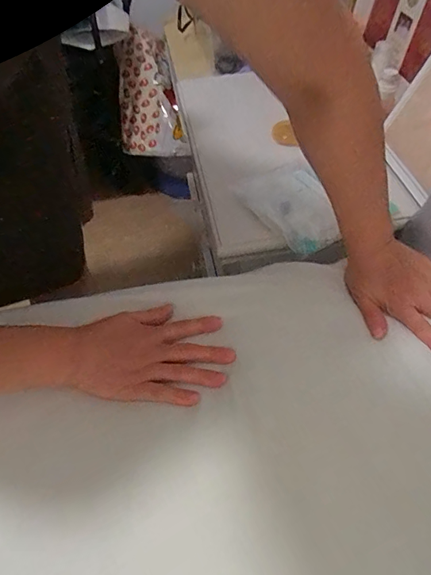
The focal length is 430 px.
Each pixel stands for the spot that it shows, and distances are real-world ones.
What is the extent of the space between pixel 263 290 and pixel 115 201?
87.3cm

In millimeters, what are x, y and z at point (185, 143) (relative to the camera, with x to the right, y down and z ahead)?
(-80, -383, 1134)

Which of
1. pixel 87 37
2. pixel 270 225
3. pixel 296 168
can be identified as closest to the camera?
pixel 270 225

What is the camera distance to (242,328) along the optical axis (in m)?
0.466

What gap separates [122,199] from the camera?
1261 mm

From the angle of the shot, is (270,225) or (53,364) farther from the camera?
(270,225)

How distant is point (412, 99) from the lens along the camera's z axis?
1.973 feet

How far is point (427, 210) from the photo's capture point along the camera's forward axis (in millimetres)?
491

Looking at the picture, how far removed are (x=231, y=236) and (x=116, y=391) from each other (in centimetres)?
26.4

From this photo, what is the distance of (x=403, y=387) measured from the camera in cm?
40.6

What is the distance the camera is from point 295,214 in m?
0.552

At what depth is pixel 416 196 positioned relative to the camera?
1.876 ft

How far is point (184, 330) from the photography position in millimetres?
460

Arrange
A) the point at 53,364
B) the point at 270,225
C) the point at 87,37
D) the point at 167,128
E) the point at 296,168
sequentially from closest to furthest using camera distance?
the point at 53,364
the point at 270,225
the point at 296,168
the point at 87,37
the point at 167,128

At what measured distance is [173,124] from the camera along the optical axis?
1131 mm

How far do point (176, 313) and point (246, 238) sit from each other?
0.499ft

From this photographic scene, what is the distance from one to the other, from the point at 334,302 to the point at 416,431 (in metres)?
0.153

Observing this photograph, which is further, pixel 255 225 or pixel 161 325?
pixel 255 225

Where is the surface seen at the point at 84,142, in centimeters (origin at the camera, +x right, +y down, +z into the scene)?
(-36.2, -40.0, 117.6)

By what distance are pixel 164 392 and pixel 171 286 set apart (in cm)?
13.1

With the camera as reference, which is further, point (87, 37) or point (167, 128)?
point (167, 128)

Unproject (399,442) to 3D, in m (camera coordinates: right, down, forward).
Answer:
(0.165, 0.139, 0.382)

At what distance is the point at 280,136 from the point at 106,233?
677 millimetres
